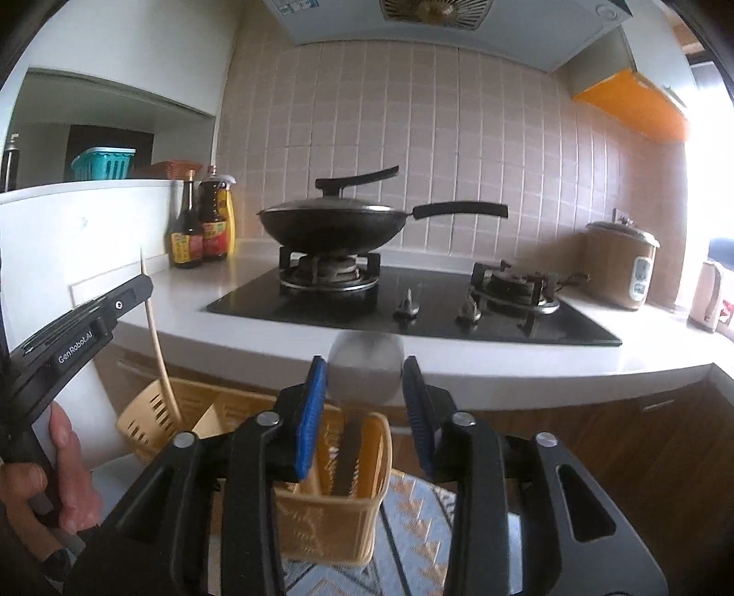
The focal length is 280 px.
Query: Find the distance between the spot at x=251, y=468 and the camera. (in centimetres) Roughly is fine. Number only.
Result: 5
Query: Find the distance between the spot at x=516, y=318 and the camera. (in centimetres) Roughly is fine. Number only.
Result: 45
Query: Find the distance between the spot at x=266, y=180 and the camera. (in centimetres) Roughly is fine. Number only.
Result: 82
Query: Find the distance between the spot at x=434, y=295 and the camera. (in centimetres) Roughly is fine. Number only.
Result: 55
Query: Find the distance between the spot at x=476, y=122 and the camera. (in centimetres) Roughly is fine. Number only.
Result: 70
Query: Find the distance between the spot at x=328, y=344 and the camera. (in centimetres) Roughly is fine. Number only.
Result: 34
